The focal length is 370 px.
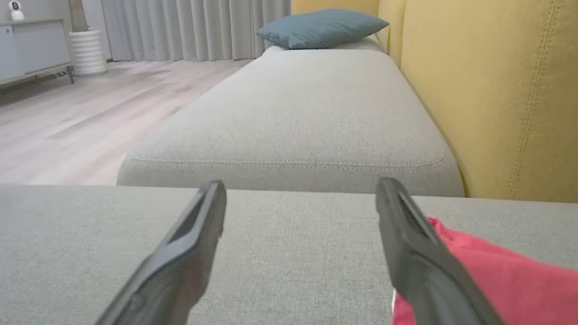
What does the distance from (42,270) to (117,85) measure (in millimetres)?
2848

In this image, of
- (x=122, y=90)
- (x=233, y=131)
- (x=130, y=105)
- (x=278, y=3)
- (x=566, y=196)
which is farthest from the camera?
(x=278, y=3)

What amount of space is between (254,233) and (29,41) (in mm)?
2951

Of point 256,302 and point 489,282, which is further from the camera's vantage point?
point 256,302

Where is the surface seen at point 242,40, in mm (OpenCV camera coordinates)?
(-464, -1212, 3710)

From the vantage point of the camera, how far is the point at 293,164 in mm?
563

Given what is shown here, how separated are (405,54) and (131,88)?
6.827ft

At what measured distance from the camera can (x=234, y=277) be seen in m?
0.258

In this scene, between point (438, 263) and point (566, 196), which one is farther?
point (566, 196)

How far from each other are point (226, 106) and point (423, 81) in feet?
1.705

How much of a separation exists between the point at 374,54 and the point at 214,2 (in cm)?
266.1

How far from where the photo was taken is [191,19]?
3.692 metres

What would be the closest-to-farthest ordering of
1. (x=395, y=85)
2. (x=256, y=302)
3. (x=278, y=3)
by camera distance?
(x=256, y=302) < (x=395, y=85) < (x=278, y=3)

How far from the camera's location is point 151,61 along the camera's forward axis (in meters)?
3.881

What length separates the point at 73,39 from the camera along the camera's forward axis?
305.2cm

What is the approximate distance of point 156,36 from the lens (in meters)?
3.808

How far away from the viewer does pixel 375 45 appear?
1773 millimetres

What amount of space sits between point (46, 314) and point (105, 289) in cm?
3.6

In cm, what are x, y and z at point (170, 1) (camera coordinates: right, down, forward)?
(-116.0, -157.1, 365.0)

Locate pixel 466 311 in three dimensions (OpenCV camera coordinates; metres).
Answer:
(0.032, 0.027, 0.065)

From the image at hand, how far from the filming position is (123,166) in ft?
2.036

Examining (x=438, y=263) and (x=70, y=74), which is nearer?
(x=438, y=263)

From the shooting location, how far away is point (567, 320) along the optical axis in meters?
0.165
